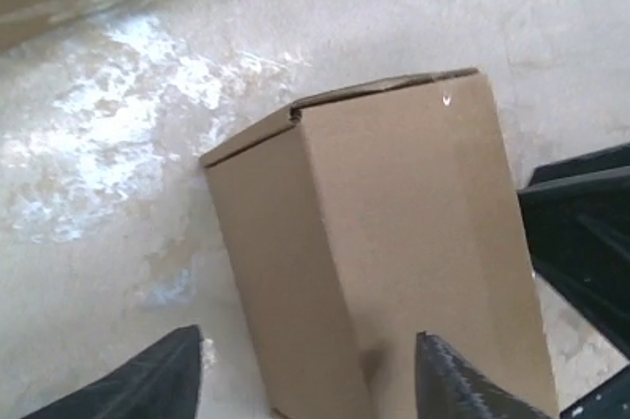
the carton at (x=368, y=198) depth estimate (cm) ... 16
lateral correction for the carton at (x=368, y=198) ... right
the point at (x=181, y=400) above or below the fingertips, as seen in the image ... below
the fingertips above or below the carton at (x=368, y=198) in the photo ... below
